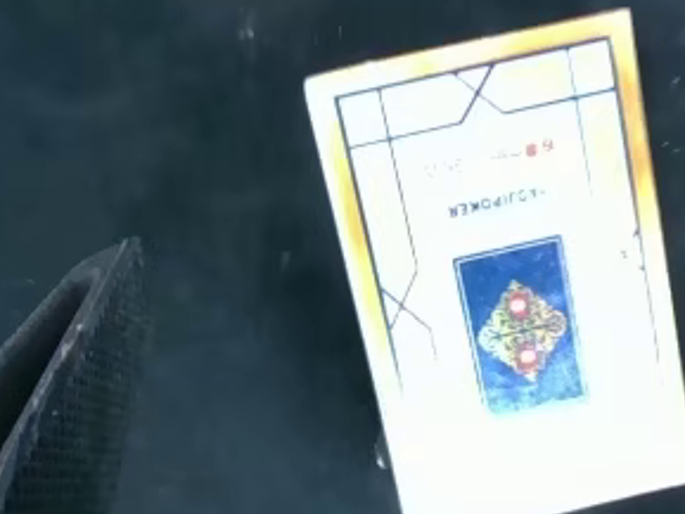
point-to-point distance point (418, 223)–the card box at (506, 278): 1.9 cm
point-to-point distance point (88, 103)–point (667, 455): 13.3 cm
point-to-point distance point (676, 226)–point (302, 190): 7.8 cm
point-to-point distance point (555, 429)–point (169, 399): 7.9 cm
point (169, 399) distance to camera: 16.0 cm
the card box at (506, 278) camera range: 14.2 cm
